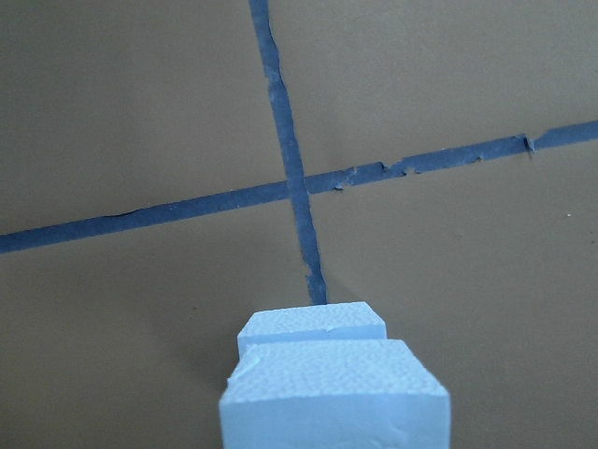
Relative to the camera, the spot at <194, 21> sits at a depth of 23 cm.
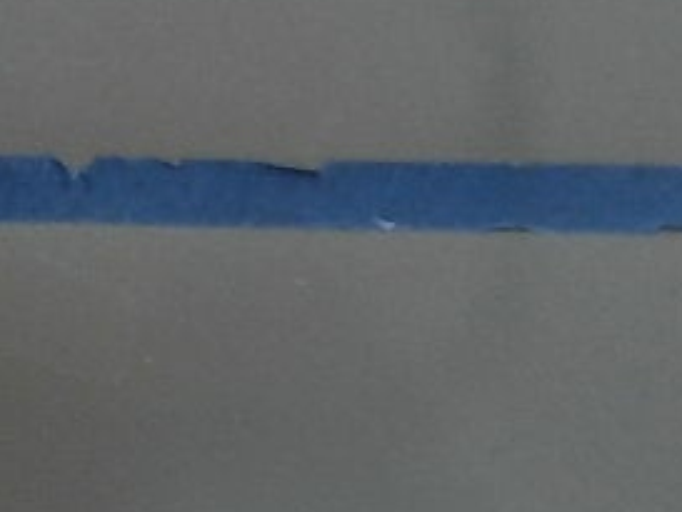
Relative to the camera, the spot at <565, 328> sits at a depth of 17 cm.
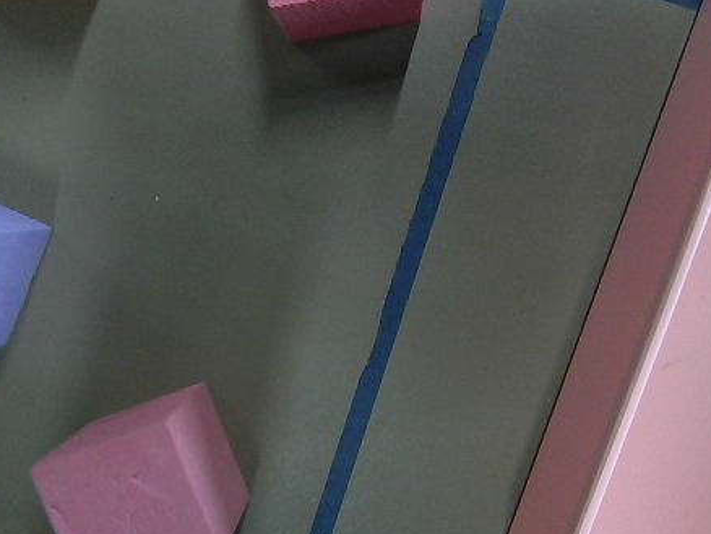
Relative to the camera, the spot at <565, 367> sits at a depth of 34 cm.
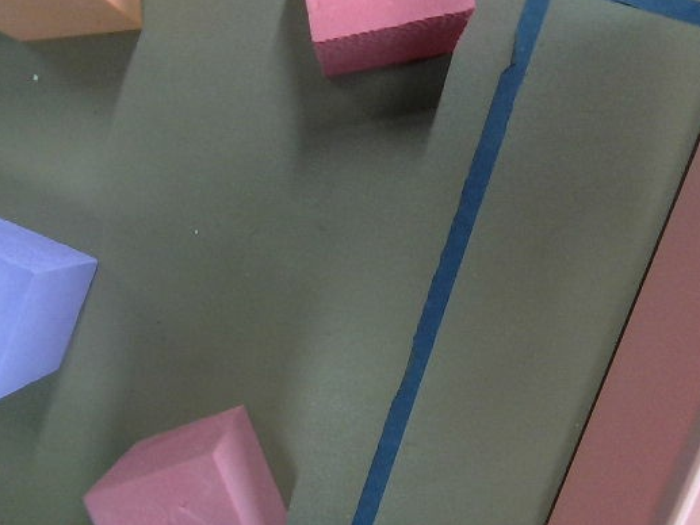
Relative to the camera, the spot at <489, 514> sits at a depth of 30 cm.
